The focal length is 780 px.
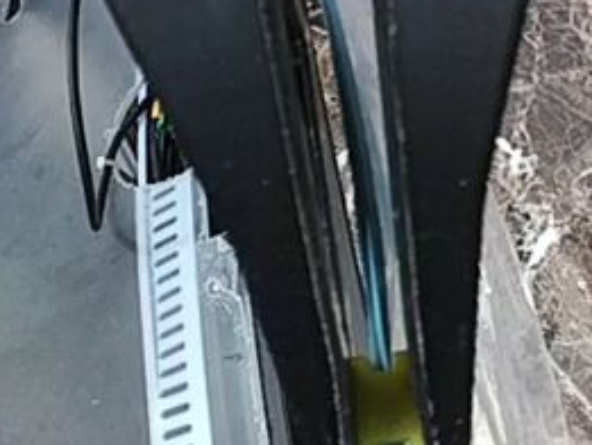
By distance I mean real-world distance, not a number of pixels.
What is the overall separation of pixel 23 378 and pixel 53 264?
7.4cm

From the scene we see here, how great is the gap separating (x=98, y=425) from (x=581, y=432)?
9.77 inches

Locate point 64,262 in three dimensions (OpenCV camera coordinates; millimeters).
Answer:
(-144, 27, 471)

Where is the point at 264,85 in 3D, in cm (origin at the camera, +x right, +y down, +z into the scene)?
(-0.3, -1.3, 7.3)

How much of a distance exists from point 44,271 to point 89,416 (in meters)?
0.114

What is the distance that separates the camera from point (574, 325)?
0.286 meters

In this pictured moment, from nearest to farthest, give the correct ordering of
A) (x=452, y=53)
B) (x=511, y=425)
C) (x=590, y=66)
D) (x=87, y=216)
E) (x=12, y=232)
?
(x=452, y=53) < (x=511, y=425) < (x=590, y=66) < (x=87, y=216) < (x=12, y=232)

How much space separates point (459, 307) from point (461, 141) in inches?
0.71

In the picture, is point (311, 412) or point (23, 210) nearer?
point (311, 412)

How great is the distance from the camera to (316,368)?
0.273 ft

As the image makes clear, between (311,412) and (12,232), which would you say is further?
(12,232)

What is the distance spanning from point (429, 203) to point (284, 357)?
0.077 feet

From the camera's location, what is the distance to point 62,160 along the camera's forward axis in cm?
52.1

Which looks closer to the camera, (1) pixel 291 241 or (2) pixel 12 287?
(1) pixel 291 241

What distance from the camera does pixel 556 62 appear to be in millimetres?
339

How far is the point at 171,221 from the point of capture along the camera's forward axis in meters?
0.434

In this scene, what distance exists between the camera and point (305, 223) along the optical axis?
3.09 inches

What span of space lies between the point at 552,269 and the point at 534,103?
3.23 inches

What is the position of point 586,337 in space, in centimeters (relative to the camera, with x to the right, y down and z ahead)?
(11.0, 4.6, 28.1)

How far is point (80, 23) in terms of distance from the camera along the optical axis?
0.597 meters

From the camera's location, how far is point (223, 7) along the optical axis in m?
0.070

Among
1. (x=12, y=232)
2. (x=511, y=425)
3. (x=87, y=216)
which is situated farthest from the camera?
(x=12, y=232)

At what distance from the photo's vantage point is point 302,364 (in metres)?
0.083
